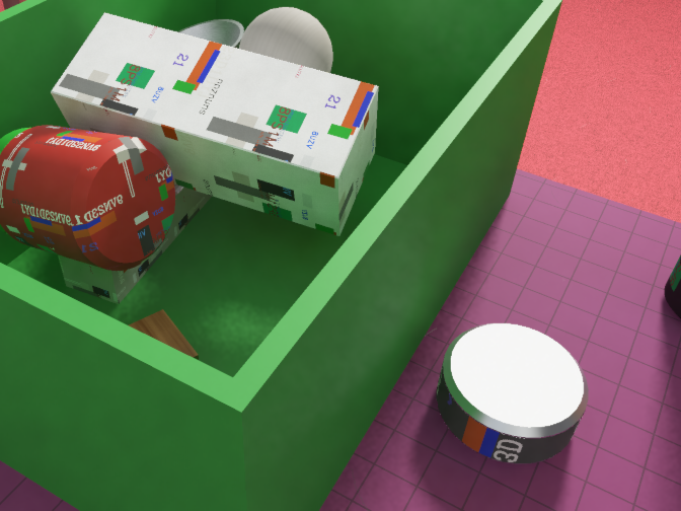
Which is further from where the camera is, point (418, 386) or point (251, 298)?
point (251, 298)

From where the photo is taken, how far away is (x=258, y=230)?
56.1cm

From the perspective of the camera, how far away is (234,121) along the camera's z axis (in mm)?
424

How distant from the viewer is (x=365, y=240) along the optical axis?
0.303m

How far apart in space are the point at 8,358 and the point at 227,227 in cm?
26.9

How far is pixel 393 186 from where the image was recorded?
0.333 meters

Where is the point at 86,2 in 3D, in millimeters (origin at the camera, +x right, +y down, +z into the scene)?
(-178, -177, 496)

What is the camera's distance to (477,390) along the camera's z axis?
41.8 cm

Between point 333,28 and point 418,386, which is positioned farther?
point 333,28

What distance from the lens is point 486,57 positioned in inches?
21.46

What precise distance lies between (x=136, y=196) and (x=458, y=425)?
0.762ft

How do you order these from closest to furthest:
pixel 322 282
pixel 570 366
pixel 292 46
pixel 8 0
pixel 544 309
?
pixel 322 282 < pixel 570 366 < pixel 292 46 < pixel 544 309 < pixel 8 0

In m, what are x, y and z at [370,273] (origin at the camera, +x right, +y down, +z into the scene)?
(0.013, 0.008, 0.315)

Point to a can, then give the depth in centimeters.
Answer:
(511, 393), 41.8 centimeters

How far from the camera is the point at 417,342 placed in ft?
1.565

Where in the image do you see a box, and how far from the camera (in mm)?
(228,119), 425 mm

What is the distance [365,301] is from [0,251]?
0.313 meters

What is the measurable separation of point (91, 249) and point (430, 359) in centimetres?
22.6

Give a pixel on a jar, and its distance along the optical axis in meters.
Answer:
(80,194), 0.391 meters

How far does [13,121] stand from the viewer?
0.475 m
